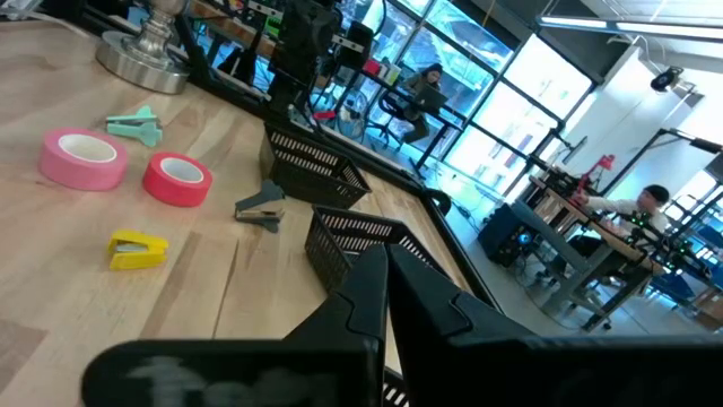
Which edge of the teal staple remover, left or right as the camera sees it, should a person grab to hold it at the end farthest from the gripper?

left

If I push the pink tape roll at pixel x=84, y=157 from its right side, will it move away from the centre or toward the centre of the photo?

away from the centre

